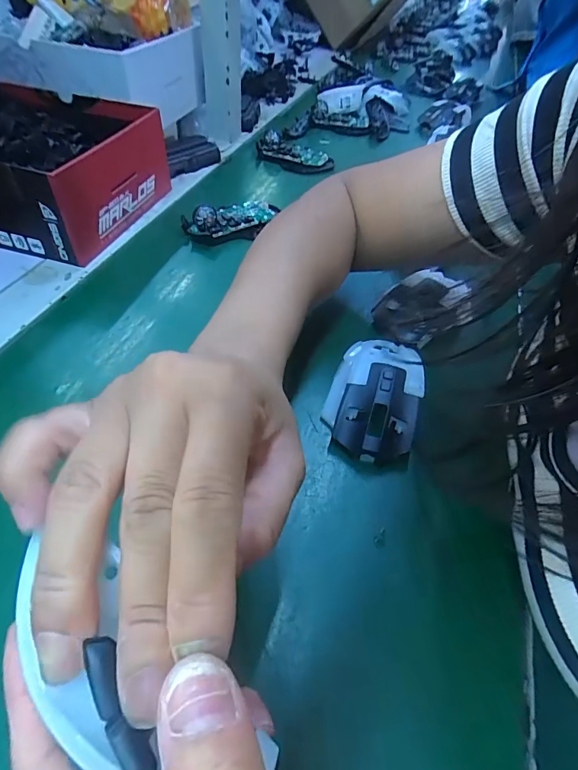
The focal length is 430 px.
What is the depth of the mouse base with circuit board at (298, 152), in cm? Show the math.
Endpoints: (258, 140), (332, 170)
Actual size ≈ 11.2 cm
Size in pixels = √((332 - 258)² + (170 - 140)²) = 80 px
Depth = focal length · actual size / size in pixels = 430 · 11.2 / 80 = 60.2 cm
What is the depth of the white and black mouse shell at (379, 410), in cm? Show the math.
Endpoints: (390, 341), (359, 461)
Actual size ≈ 9.1 cm
Size in pixels = √((390 - 359)² + (461 - 341)²) = 124 px
Depth = focal length · actual size / size in pixels = 430 · 9.1 / 124 = 31.6 cm
